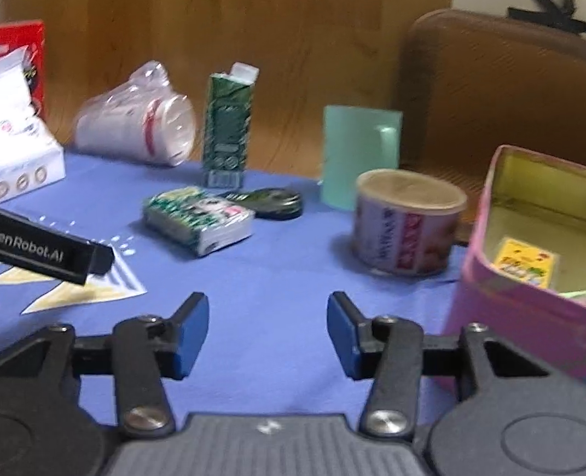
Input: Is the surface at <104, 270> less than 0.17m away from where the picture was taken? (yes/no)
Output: no
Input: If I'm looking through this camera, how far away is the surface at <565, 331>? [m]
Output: approx. 0.141m
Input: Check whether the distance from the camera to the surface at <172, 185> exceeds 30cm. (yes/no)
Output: yes
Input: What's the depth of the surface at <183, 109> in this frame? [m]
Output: approx. 0.484m
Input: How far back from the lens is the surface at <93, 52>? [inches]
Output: approx. 21.2in
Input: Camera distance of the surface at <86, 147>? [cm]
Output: approx. 48.6cm
